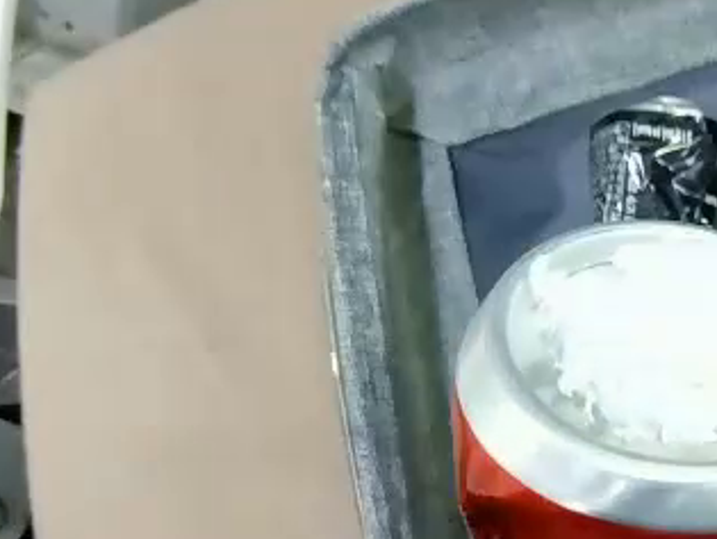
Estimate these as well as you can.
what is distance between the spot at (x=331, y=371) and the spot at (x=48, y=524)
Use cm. 22.3
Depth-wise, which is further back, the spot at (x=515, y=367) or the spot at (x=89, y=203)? spot at (x=89, y=203)
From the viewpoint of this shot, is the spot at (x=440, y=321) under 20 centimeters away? nope
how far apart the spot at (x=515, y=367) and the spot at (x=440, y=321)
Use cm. 25.7
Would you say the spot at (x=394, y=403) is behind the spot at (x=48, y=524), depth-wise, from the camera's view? nope
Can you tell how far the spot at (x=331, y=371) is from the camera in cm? 39.9
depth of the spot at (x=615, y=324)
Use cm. 10.7
